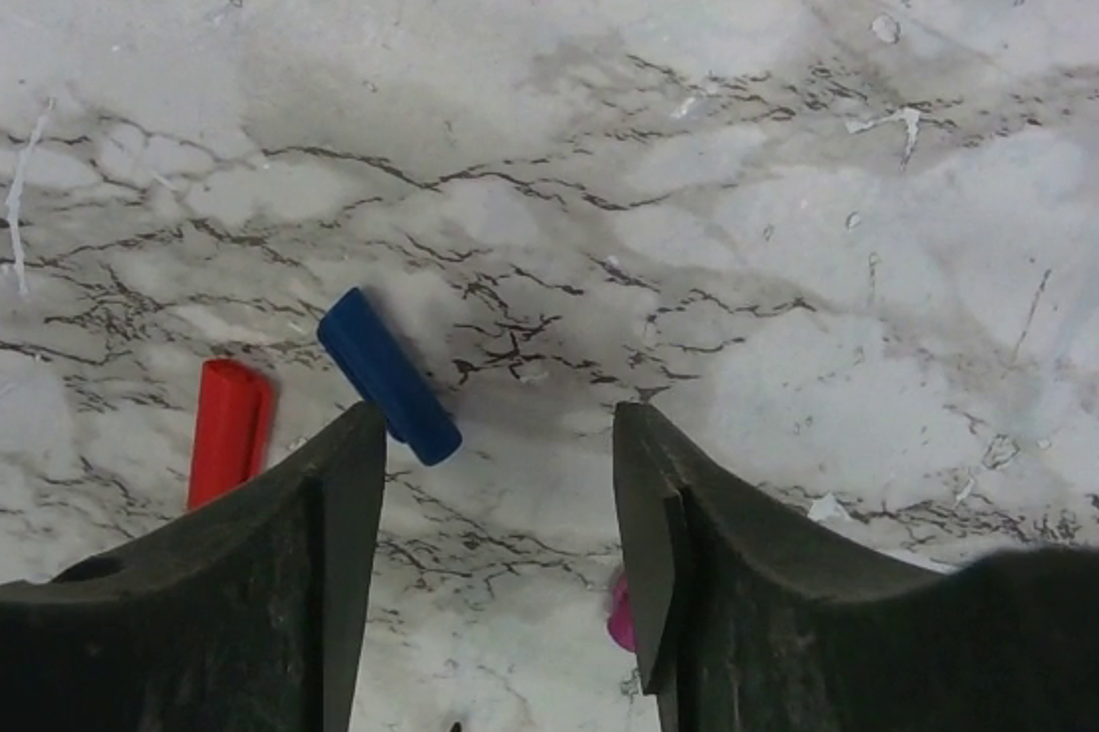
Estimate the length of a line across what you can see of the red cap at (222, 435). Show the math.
True size: about 1.5 cm
Edge pixels: (196, 433), (269, 441)
Size in pixels = sqrt((269 - 196)^2 + (441 - 433)^2) = 73 px
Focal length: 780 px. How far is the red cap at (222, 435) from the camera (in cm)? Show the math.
Distance = focal length * true size / size in pixels = 780 * 1.5 / 73 = 16.0 cm
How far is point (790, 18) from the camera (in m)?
0.158
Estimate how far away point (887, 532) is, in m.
0.188
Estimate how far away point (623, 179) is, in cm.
16.6
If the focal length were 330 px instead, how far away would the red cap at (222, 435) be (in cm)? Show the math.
Distance = focal length * true size / size in pixels = 330 * 1.5 / 73 = 6.8 cm
